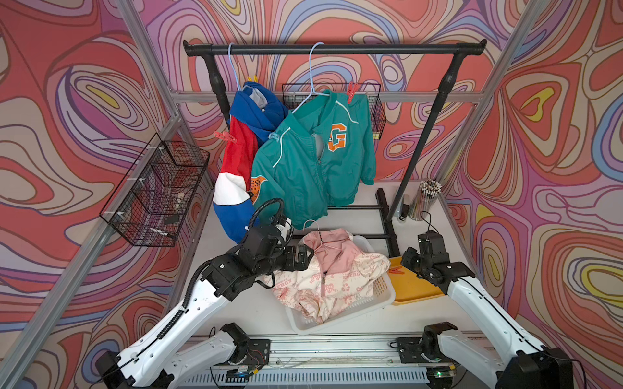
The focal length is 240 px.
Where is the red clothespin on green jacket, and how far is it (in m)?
(352, 86), 0.911 m
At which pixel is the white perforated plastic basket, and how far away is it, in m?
(381, 294), 0.827 m
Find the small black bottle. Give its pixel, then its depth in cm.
(405, 210), 105.1 cm
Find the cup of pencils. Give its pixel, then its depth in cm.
(429, 190), 94.6 cm
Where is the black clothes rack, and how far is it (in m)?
(390, 214), 0.999 m
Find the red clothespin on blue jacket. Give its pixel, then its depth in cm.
(229, 137), 54.6 cm
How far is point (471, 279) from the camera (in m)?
0.554
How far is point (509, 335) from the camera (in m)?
0.438
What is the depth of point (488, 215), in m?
0.910
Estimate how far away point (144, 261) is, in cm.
79.4
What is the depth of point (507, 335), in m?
0.439
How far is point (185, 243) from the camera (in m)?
1.029
